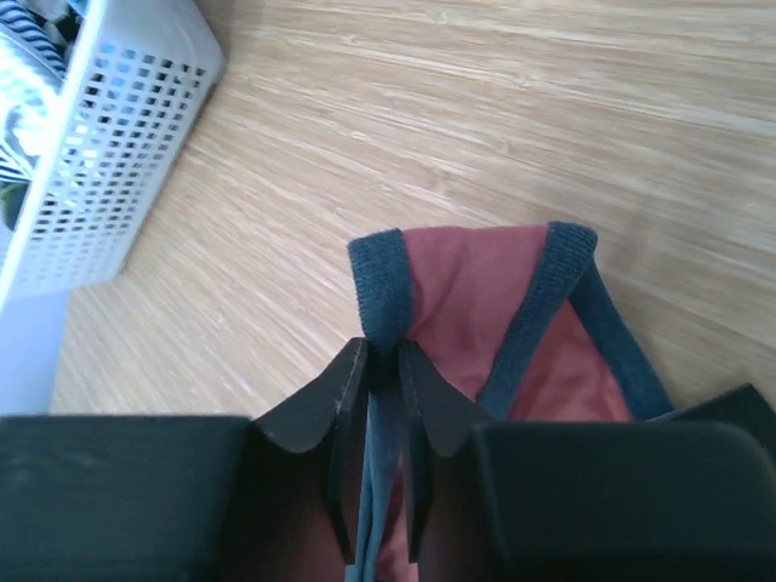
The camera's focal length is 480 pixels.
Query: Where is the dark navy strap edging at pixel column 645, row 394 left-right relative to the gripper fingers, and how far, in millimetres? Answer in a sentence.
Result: Measured sideways from the fingers, the position of the dark navy strap edging at pixel column 645, row 394 is 96 mm to the right.
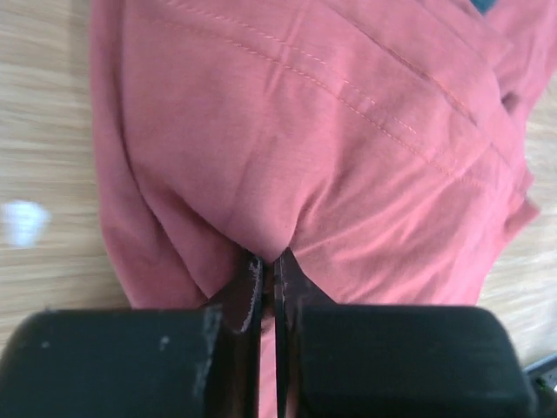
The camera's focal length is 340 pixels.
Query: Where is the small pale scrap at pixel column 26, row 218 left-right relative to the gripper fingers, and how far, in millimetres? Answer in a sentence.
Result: Measured sideways from the fingers, the position of the small pale scrap at pixel column 26, row 218 is 77 mm to the left.
